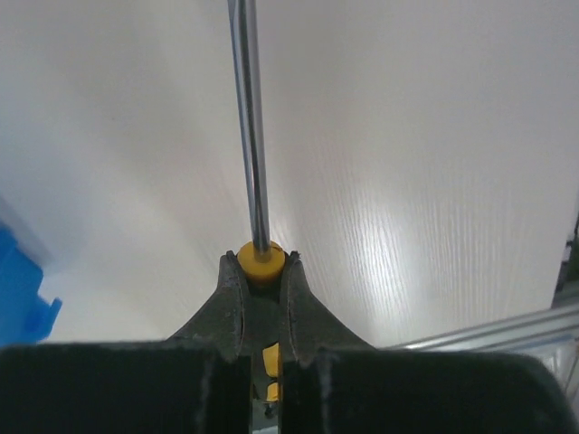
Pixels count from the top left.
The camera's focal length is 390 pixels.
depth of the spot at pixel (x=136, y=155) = 27.4 cm
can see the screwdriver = yes
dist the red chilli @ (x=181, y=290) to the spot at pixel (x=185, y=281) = no red chilli in view
